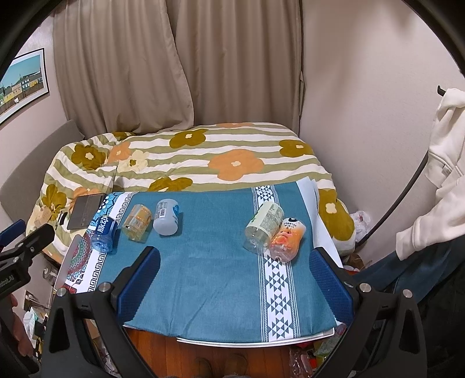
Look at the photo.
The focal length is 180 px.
Q: Is a leftward sweep from the image centre the one that risks meeting the blue cup at pixel <103, 232>?
A: yes
Q: The orange cartoon cup at pixel <287, 239> is not as close as the blue cup at pixel <103, 232> to which side edge of the photo, left or right?
A: left
Q: Suppose the white cup at pixel <166, 216> gets towed away from the green-labelled cup at pixel <264, 222>. Which side of the white cup at pixel <166, 216> is at the front, right or left?
A: left
Q: Someone behind the camera has a finger on the orange cartoon cup at pixel <287, 239>. Should I tell them to slide it left or right to reach the white cup at pixel <166, 216>?
A: left
